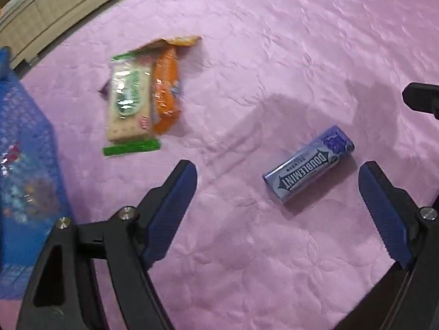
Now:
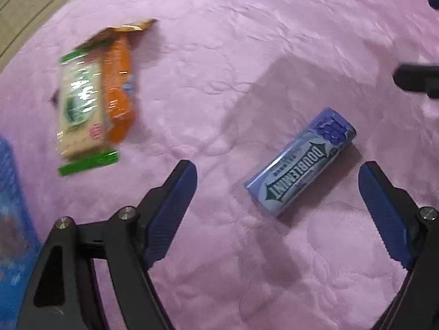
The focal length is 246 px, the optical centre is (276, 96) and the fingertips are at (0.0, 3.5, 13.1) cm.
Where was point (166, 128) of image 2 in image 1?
[204, 128]
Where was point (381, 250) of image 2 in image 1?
[364, 243]
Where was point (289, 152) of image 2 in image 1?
[300, 155]
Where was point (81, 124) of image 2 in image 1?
[130, 115]
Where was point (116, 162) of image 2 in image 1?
[158, 149]
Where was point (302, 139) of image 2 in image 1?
[311, 146]
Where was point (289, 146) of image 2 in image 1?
[300, 151]
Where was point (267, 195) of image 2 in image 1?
[279, 185]
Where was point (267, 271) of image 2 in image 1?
[271, 248]
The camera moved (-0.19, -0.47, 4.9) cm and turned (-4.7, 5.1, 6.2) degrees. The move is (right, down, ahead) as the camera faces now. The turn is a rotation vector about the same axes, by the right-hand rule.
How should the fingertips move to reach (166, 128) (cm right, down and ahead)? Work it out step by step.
Same point in image 1: (204, 128)
Lens distortion: too large to triangulate
Depth by eye ≈ 17.6 cm
Right of the camera ≈ -8.5 cm
Down from the camera ≈ 2.5 cm
From the fingertips = (right, down, depth) - fingertips = (-8.5, 2.5, 17.6) - (0.0, 3.5, 13.1) = (-8.5, -1.0, 4.5) cm
Between the fingers? no
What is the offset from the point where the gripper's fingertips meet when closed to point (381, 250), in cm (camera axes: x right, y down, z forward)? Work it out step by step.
Same point in image 1: (364, 243)
Lens distortion: too large to triangulate
Depth by eye ≈ 12.8 cm
Right of the camera ≈ 6.9 cm
Down from the camera ≈ 10.1 cm
From the fingertips = (right, down, depth) - fingertips = (6.9, 10.1, 12.8) - (0.0, 3.5, 13.1) = (6.9, 6.6, -0.3) cm
Between the fingers? no
